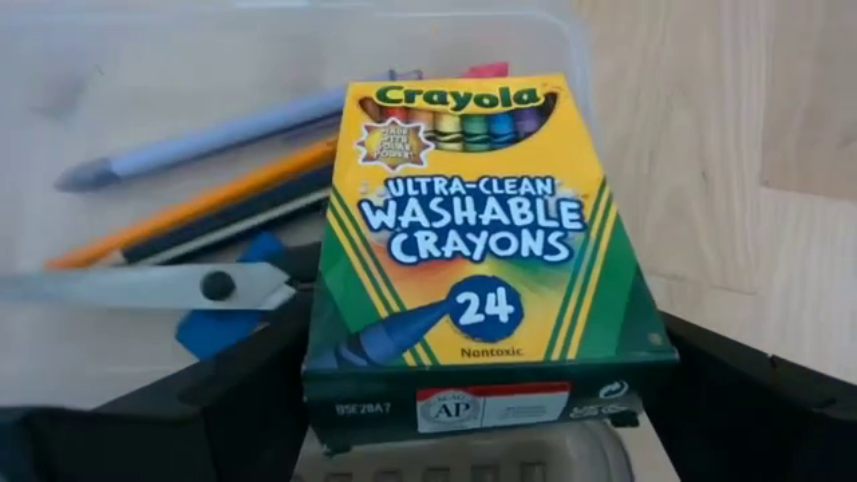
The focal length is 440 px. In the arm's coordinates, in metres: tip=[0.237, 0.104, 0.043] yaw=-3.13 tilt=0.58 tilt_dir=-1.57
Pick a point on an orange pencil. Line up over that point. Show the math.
Orange pencil: pixel (296, 165)
Where the gripper would land: (472, 316)
Gap right in the image ≈ -0.059 m
Gap up in the image ≈ 0.056 m
Image right, in the arm's axes = (cos(yaw), sin(yaw)) = (cos(-3.13), sin(-3.13)) = (-1.000, -0.012)
Image up, in the arm's axes = (-sin(yaw), cos(yaw)) = (0.012, -1.000)
Move = gap right × image right + gap up × image up = -0.059 × (-1.000, -0.012) + 0.056 × (0.012, -1.000) = (0.060, -0.055) m
Goal = tip + move = (0.237, 0.104) + (0.060, -0.055) = (0.297, 0.049) m
Distance to move = √(0.060² + (-0.055)²) = 0.081 m
Lined up before moving (within 0.02 m)? 0.081 ≥ 0.02, so no
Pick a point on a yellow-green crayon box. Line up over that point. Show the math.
Yellow-green crayon box: pixel (486, 328)
Where the gripper would land: (472, 316)
Gap right in the image ≈ -0.001 m
Gap up in the image ≈ -0.004 m
Image right, in the arm's axes = (cos(yaw), sin(yaw)) = (cos(-3.13), sin(-3.13)) = (-1.000, -0.012)
Image up, in the arm's axes = (-sin(yaw), cos(yaw)) = (0.012, -1.000)
Move = gap right × image right + gap up × image up = -0.001 × (-1.000, -0.012) + (-0.004) × (0.012, -1.000) = (0.001, 0.004) m
Goal = tip + move = (0.237, 0.104) + (0.001, 0.004) = (0.238, 0.108) m
Distance to move = √(0.001² + 0.004²) = 0.004 m
Lined up before moving (within 0.02 m)? 0.004 < 0.02, so yes
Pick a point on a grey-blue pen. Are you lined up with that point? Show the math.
Grey-blue pen: pixel (311, 109)
Where the gripper would land: (472, 316)
Gap right in the image ≈ -0.055 m
Gap up in the image ≈ 0.079 m
Image right, in the arm's axes = (cos(yaw), sin(yaw)) = (cos(-3.13), sin(-3.13)) = (-1.000, -0.012)
Image up, in the arm's axes = (-sin(yaw), cos(yaw)) = (0.012, -1.000)
Move = gap right × image right + gap up × image up = -0.055 × (-1.000, -0.012) + 0.079 × (0.012, -1.000) = (0.056, -0.078) m
Goal = tip + move = (0.237, 0.104) + (0.056, -0.078) = (0.293, 0.026) m
Distance to move = √(0.056² + (-0.078)²) = 0.096 m
Lined up (within 0.02 m)? 0.096 ≥ 0.02, so no
